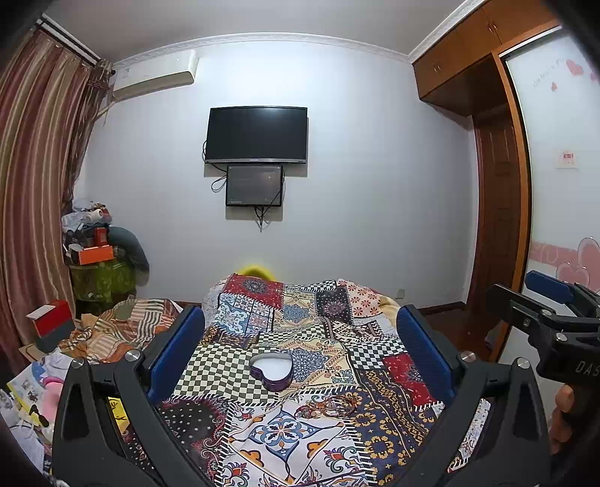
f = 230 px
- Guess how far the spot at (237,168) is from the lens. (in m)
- Approximately 1.51 metres
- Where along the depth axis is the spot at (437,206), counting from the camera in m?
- Approximately 1.80 metres
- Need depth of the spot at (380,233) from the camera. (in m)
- Approximately 1.77 metres
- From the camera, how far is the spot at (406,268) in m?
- Approximately 1.85 metres
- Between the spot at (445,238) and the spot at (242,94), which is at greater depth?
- The spot at (445,238)
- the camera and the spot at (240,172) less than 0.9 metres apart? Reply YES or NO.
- NO
